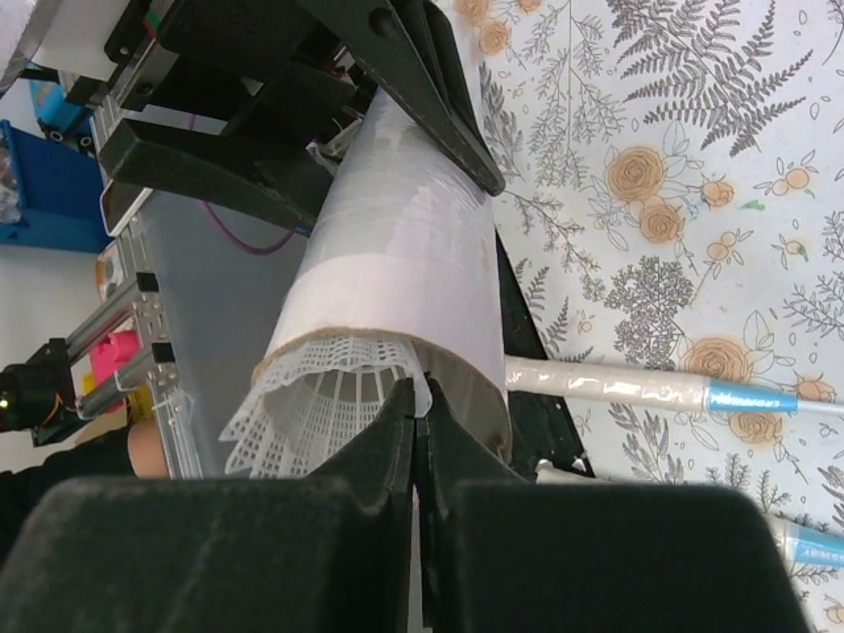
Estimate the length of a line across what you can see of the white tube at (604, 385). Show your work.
Real size ~ 2.4 cm
Edges: (603, 400), (606, 366)
Apparent size = sqrt((606 - 603)**2 + (400 - 366)**2) = 34 px
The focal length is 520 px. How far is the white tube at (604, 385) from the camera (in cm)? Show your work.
Depth = focal length * real size / apparent size = 520 * 2.4 / 34 = 36.7 cm
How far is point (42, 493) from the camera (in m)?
0.943
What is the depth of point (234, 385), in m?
0.646
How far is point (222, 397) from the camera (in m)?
0.660
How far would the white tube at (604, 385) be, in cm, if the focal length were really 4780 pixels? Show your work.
Depth = focal length * real size / apparent size = 4780 * 2.4 / 34 = 337.4 cm
